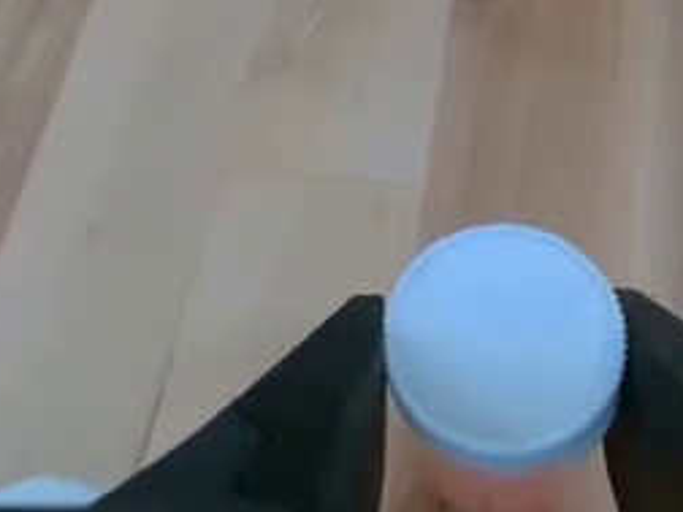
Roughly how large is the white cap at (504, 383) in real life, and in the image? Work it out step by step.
Physical size ≈ 2.6 cm
Edges: (504, 226), (504, 470)
Size in pixels = 470 - 226 = 244 px
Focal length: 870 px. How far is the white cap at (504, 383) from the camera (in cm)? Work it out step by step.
Distance from the camera = focal length × physical size / size in pixels = 870 × 2.6 / 244 = 9.3 cm
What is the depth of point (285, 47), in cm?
19.7
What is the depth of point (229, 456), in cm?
6.4
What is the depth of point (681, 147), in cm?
17.3
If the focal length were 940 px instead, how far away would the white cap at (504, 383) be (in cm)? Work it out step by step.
Distance from the camera = focal length × physical size / size in pixels = 940 × 2.6 / 244 = 10.0 cm
